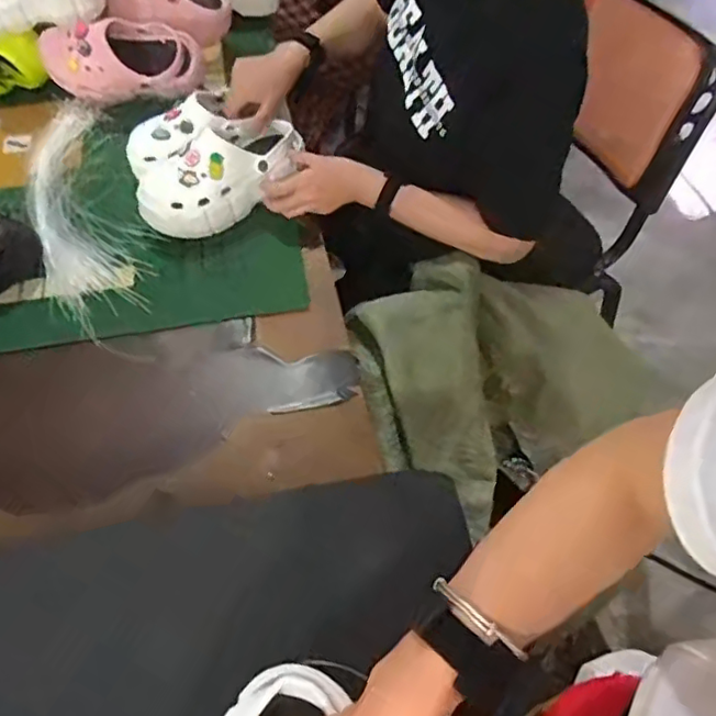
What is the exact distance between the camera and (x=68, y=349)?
32.74 inches

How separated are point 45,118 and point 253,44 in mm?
403

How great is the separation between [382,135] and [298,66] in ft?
0.93

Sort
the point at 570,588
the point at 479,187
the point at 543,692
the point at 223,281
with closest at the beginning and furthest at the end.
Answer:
the point at 570,588 → the point at 543,692 → the point at 223,281 → the point at 479,187

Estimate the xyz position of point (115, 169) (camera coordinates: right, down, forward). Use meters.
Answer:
(-0.385, -0.300, 1.020)

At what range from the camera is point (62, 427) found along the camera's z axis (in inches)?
30.41

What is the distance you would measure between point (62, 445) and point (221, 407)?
19.0 cm

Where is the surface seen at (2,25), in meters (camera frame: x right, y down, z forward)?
(-0.572, -0.535, 1.031)

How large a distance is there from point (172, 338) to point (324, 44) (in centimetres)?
56.7

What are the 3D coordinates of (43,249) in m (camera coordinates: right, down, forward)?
(-0.447, -0.154, 0.911)

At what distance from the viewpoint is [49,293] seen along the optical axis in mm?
881

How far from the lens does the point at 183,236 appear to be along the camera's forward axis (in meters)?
0.93

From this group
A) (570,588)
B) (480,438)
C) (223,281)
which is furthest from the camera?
(223,281)

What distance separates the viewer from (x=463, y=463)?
30.37 inches

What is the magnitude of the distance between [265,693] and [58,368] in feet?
1.80

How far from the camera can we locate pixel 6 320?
0.86 meters

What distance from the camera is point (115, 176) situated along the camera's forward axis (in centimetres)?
101.2

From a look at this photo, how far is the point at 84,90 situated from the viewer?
42.64 inches

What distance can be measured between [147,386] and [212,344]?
0.10 metres

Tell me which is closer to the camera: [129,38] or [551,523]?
[551,523]

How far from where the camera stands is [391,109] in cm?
115.0

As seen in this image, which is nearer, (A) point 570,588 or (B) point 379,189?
(A) point 570,588

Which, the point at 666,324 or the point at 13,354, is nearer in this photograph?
the point at 13,354
